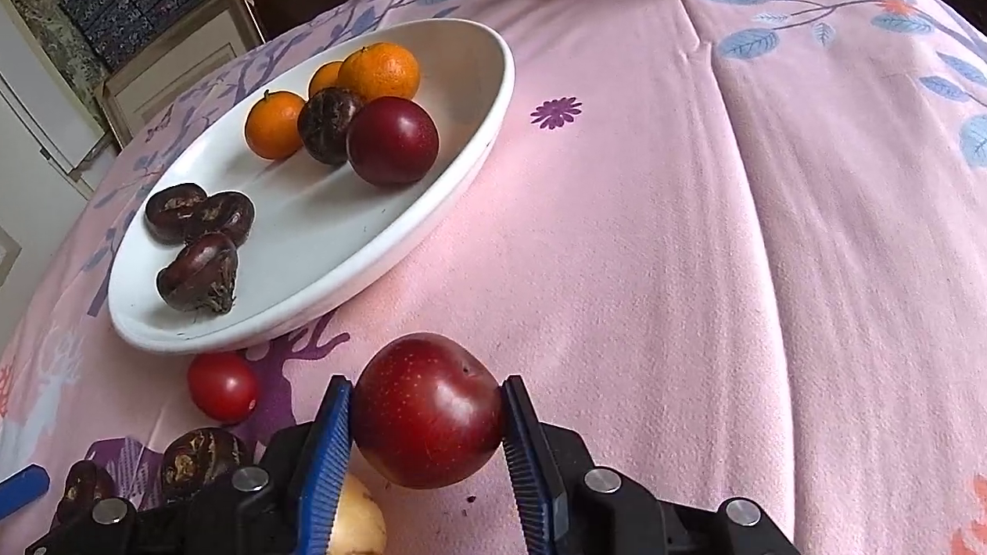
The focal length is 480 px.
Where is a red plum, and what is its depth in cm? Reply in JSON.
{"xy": [428, 409], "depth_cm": 10.1}
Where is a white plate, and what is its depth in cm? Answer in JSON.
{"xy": [301, 298], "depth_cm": 15.1}
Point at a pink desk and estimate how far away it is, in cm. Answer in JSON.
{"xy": [700, 244], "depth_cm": 14.1}
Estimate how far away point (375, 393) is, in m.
0.107
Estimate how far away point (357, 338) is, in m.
0.182
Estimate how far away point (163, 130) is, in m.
0.554
